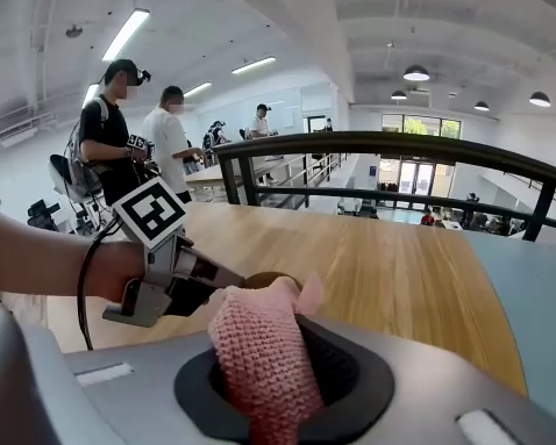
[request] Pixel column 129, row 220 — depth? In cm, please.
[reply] Approximately 14.1 cm.
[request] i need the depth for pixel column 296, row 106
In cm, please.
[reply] About 476.4 cm.
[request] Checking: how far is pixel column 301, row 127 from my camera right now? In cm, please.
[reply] Maybe 504.1 cm.
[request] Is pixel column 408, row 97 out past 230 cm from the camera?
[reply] Yes
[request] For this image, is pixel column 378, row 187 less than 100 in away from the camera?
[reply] No
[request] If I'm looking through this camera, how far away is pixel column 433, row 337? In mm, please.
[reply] Roughly 181 mm.
